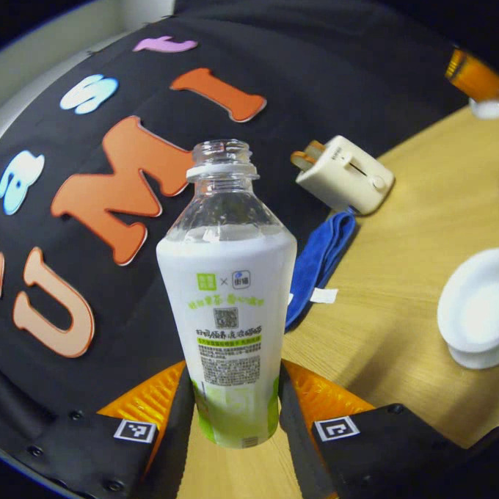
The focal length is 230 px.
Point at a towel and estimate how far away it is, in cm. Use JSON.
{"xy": [318, 258], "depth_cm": 46.4}
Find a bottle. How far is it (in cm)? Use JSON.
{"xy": [227, 247], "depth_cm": 7.9}
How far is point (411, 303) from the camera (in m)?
0.211
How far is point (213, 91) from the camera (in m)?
0.504
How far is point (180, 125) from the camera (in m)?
0.546
